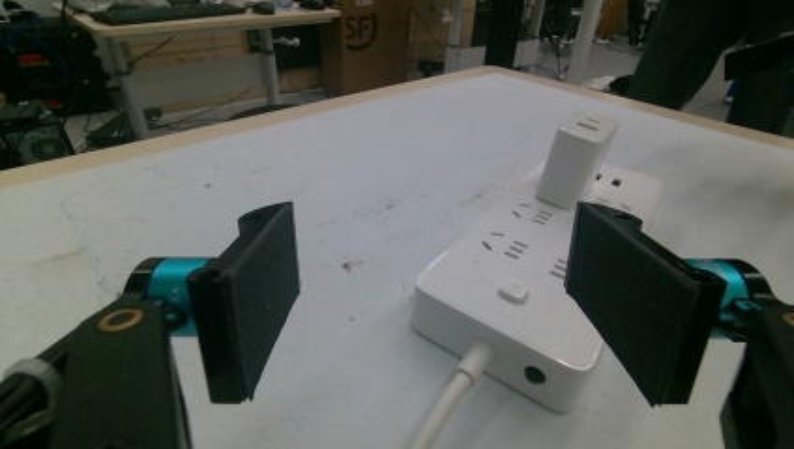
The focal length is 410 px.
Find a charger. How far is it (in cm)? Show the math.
Pixel: (575, 159)
Endpoints: (556, 205), (592, 114)
Size in pixels = sqrt((592 - 556)^2 + (205 - 114)^2) = 98 px
Physical size ≈ 6.2 cm
Depth = focal length * physical size / size in pixels = 410 * 6.2 / 98 = 25.9 cm
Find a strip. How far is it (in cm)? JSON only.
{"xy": [523, 281], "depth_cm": 20.3}
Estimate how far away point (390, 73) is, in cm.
274.8
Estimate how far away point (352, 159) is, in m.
0.38
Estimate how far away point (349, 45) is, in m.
2.48
